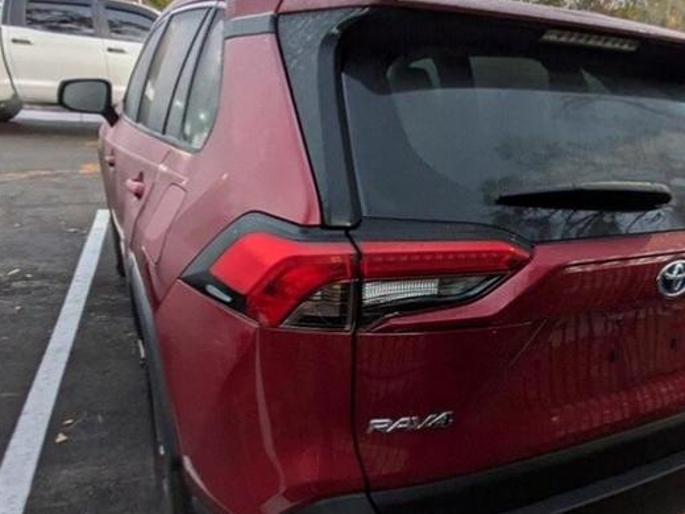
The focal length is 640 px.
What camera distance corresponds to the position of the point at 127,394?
3.47 metres

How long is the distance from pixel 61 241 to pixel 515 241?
18.2ft

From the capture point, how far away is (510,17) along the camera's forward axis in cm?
155

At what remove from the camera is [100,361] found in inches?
151

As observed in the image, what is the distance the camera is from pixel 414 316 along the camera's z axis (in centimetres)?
124

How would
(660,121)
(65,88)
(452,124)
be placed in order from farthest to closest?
(65,88)
(660,121)
(452,124)

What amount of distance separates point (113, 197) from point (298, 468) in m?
2.94

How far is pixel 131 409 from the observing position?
3.33 metres

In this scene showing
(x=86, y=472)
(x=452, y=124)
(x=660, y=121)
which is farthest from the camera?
(x=86, y=472)

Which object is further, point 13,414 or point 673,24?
point 673,24

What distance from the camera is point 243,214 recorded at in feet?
4.80

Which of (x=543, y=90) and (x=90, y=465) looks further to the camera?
(x=90, y=465)

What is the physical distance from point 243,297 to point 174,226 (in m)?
0.61

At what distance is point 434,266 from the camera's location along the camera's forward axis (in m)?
1.23

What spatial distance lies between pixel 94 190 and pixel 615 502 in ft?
24.8

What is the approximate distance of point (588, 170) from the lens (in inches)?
59.1

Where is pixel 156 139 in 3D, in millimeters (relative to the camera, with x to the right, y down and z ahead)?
(-731, -464, 2760)

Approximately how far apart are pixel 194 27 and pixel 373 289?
181 cm

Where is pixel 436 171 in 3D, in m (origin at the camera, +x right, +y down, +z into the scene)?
(0.21, -0.18, 1.38)

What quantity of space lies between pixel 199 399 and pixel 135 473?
4.78 ft

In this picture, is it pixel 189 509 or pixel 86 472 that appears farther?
pixel 86 472

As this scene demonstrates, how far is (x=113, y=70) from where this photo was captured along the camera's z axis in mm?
10695

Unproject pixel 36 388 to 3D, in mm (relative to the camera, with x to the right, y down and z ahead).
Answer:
(-1574, 697, 3554)
